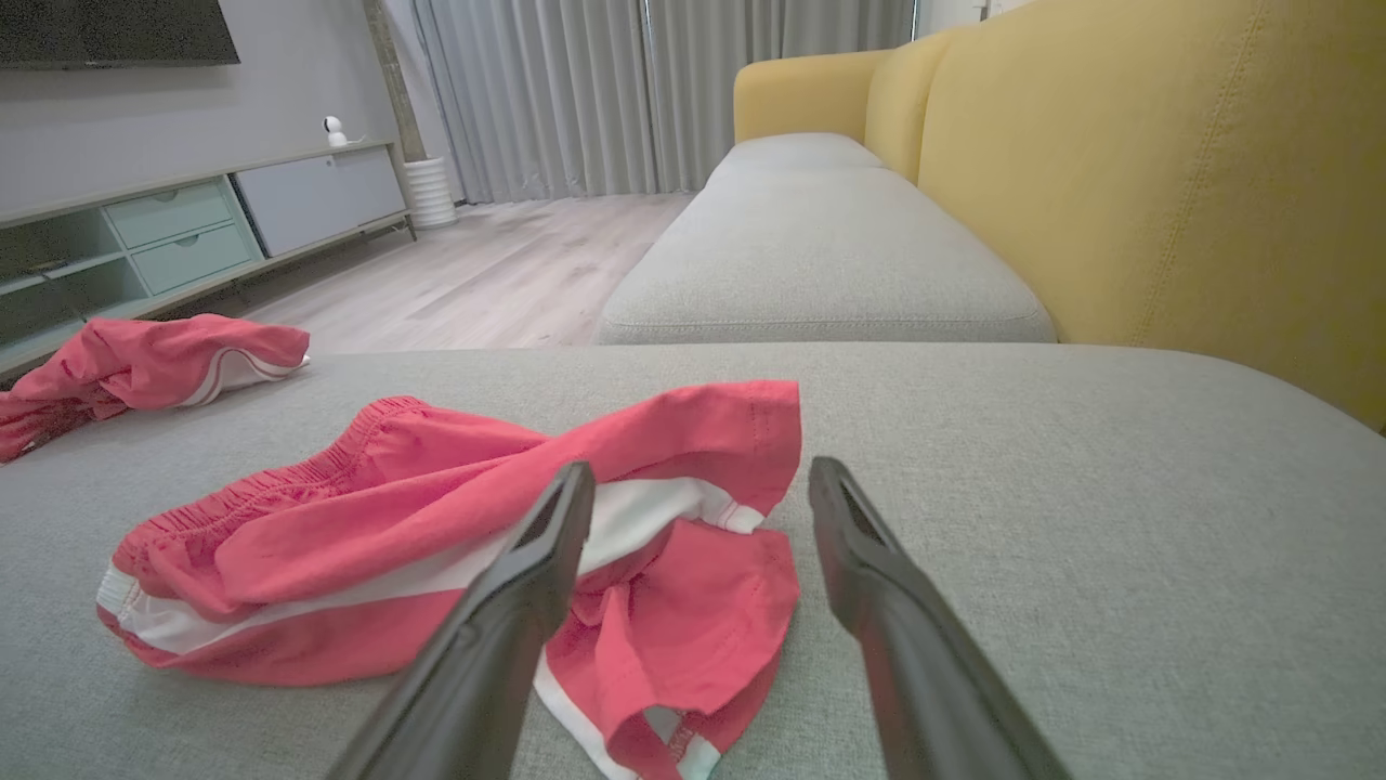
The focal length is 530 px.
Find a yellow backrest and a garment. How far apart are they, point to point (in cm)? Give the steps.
Yellow backrest: at (1152, 153), depth ≈ 47.0 cm
Garment: at (136, 364), depth ≈ 39.9 cm
Gap in the image plane ≈ 88.1 cm
Depth gap = 47.0 - 39.9 = 7.1 cm
Straight-line distance = √(gap in the image plane² + depth gap²) = √(88.1² + 7.1²) = 88.4 cm
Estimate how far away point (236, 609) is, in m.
0.195
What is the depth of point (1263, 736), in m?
0.166
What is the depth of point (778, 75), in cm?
245.0
